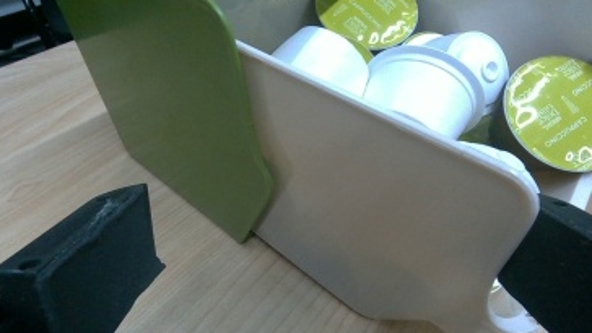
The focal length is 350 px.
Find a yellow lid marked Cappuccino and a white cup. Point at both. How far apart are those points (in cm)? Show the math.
Yellow lid marked Cappuccino: pixel (566, 108), depth ≈ 15.3 cm
White cup: pixel (316, 51), depth ≈ 14.9 cm
Offset across the image ≈ 11.2 cm
Depth offset = 15.3 - 14.9 = 0.4 cm
Distance = √(offset across the image² + depth offset²) = √(11.2² + 0.4²) = 11.2 cm
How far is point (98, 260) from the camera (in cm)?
6.7
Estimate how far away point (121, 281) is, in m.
0.075
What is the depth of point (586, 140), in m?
0.150
